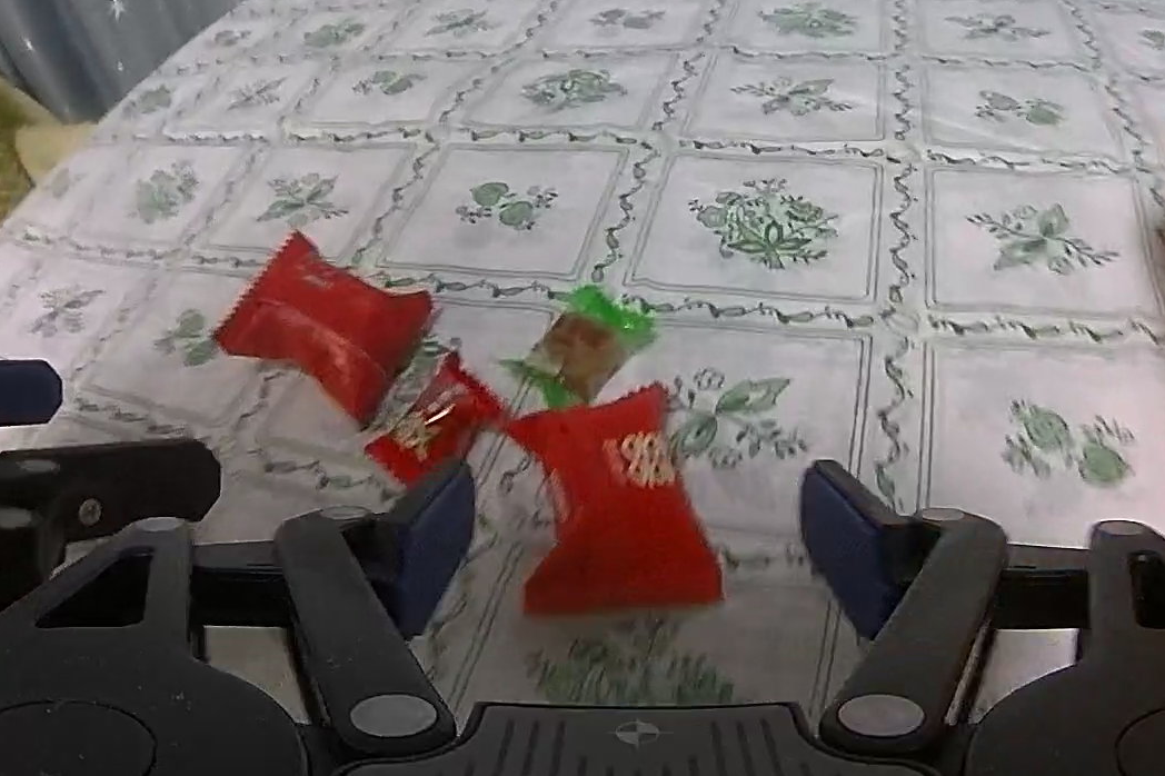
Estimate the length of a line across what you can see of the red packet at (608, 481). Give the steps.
True size ~ 5.3 cm
Endpoints: (599, 403), (625, 612)
Size in pixels = sqrt((625 - 599)**2 + (612 - 403)**2) = 211 px
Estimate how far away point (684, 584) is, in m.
0.19
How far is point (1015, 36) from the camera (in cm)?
37.8
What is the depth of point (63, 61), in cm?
103.5
